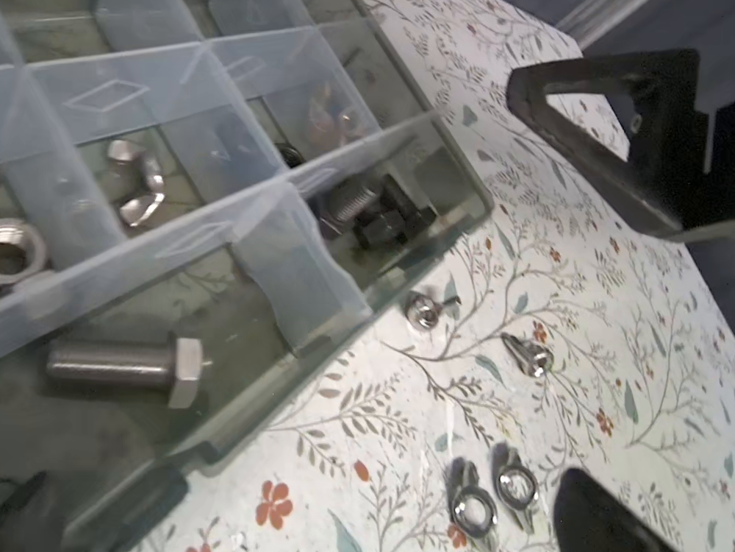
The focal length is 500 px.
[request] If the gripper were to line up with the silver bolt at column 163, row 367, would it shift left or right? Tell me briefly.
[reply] It's left for the silver bolt at column 163, row 367.
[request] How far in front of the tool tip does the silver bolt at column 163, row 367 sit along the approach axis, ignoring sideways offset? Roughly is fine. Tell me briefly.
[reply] Still 7 centimeters.
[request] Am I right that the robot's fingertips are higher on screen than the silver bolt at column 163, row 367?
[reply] No.
